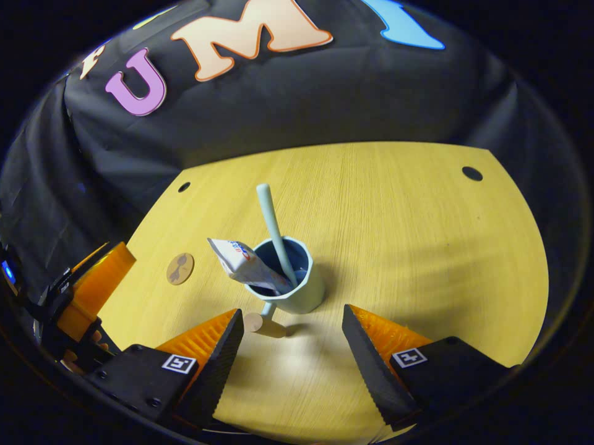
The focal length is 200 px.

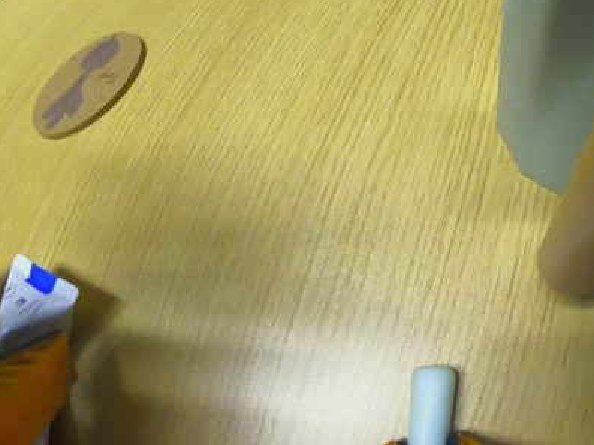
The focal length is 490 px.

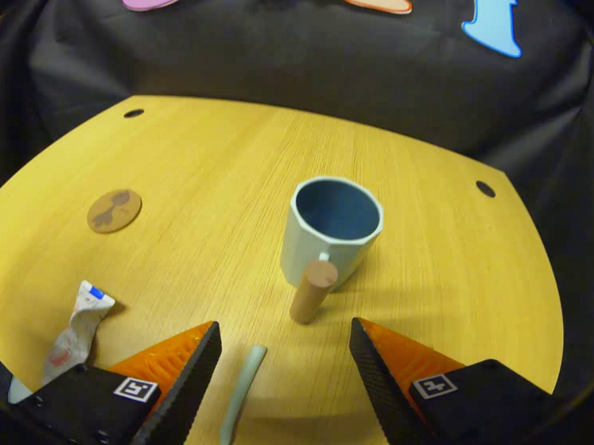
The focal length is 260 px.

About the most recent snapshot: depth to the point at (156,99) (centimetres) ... 54.8
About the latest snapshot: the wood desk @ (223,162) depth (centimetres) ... 39.0
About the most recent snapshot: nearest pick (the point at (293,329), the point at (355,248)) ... point at (355,248)
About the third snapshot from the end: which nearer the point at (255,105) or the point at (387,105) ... point at (387,105)
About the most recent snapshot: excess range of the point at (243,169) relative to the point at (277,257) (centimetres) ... 10.5
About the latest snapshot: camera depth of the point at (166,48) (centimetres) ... 42.1
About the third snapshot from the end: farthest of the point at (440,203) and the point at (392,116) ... point at (392,116)
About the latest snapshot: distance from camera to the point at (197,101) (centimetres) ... 56.0
